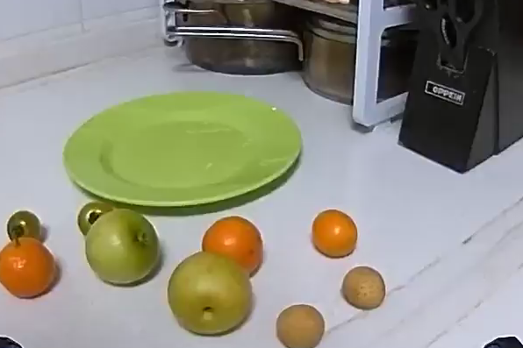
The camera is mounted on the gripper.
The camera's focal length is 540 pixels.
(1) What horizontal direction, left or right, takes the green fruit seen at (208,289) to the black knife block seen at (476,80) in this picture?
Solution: right
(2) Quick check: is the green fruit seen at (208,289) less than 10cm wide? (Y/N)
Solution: Y
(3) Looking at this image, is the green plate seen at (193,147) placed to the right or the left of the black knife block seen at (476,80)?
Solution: left
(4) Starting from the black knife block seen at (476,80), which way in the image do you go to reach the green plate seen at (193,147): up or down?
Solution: down
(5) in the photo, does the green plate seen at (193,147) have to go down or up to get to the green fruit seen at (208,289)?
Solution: down
